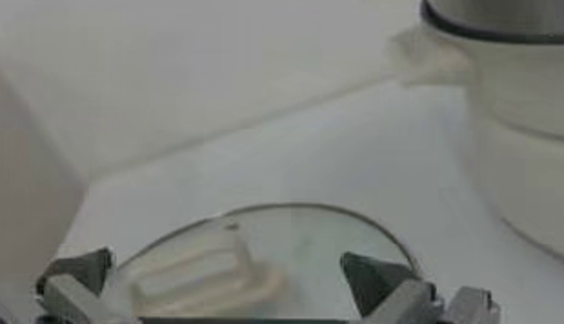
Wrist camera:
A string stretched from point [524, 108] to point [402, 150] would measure 0.215 m.
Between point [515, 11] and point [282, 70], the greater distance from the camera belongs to point [282, 70].
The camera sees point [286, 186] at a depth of 0.558 m.
